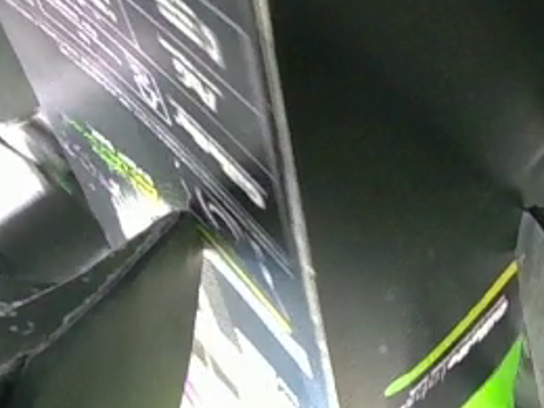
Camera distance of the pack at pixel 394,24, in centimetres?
8.6 centimetres.
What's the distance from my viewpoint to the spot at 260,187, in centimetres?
10.2 centimetres.
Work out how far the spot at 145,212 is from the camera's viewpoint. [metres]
0.164 metres.
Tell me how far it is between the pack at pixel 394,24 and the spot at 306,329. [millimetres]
52 millimetres.
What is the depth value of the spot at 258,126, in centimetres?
9.0 centimetres.
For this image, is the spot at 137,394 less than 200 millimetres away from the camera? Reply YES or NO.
YES.
